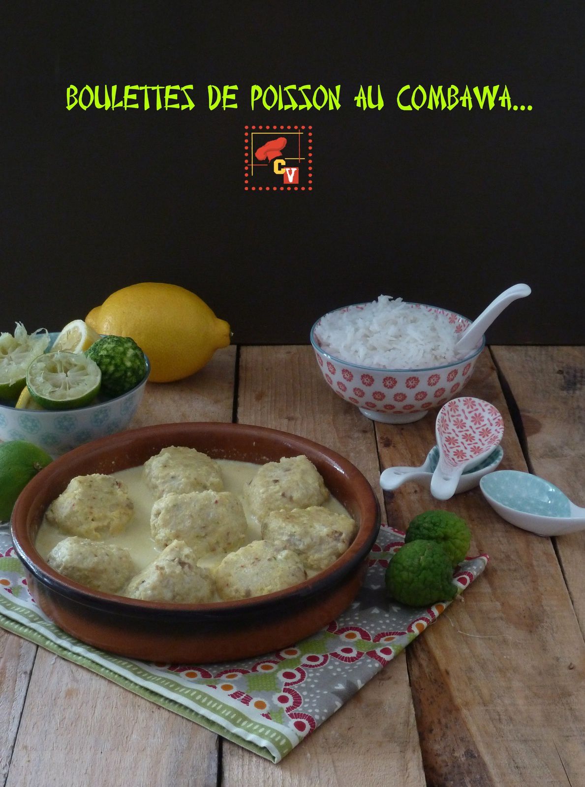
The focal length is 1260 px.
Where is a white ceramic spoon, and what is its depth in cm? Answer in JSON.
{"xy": [430, 466], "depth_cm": 85.6}
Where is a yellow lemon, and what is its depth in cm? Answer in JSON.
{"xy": [164, 327], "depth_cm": 95.5}
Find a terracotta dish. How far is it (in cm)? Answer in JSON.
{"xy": [200, 619], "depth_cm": 66.5}
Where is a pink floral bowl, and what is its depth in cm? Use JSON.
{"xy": [397, 383], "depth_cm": 89.4}
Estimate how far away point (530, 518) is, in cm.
79.1
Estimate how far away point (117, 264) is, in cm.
104.0
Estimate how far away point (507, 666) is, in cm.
69.9
